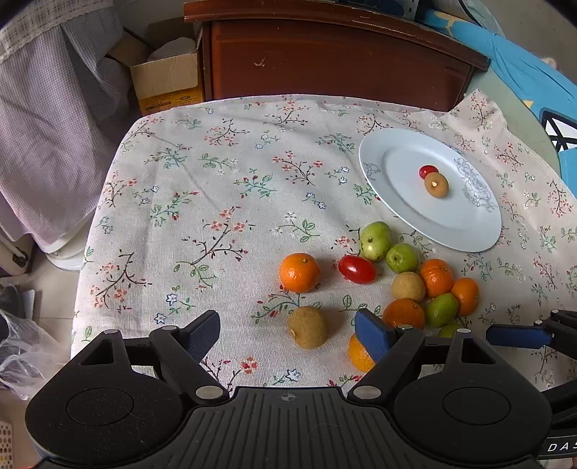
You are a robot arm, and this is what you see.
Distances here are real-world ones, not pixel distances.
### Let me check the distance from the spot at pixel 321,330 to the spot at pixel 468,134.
About 18.3 inches

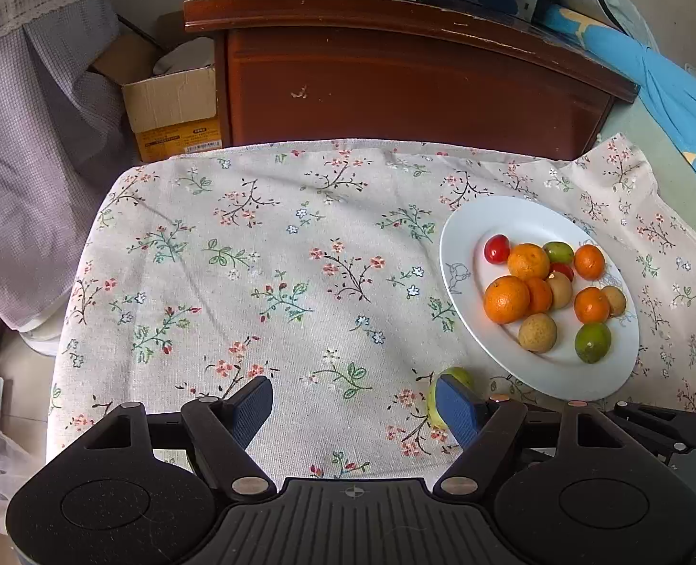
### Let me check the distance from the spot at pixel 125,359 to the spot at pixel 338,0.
About 11.5 inches

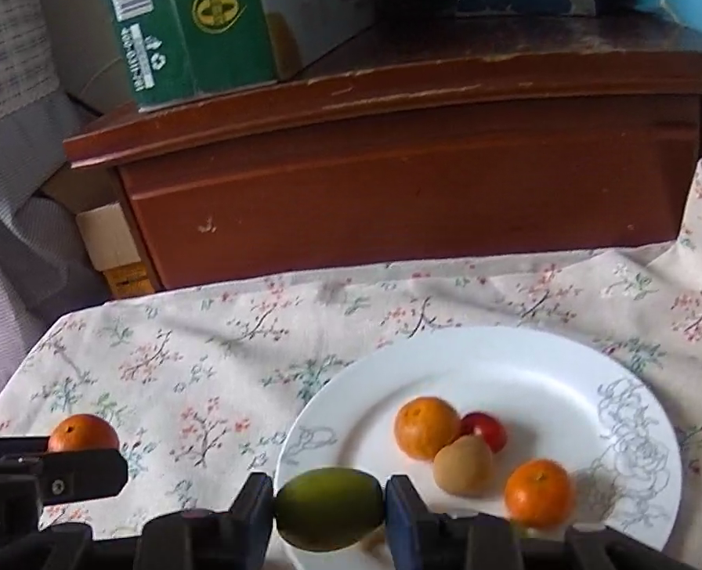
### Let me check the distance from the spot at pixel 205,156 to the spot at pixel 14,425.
About 9.8 inches

